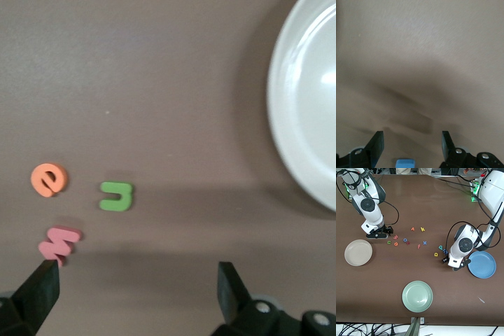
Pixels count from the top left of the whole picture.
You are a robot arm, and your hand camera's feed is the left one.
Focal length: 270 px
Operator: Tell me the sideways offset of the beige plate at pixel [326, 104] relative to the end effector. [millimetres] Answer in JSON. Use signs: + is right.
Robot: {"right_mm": 140}
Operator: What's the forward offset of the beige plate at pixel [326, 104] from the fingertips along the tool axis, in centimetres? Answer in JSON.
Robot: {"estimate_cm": 5.4}
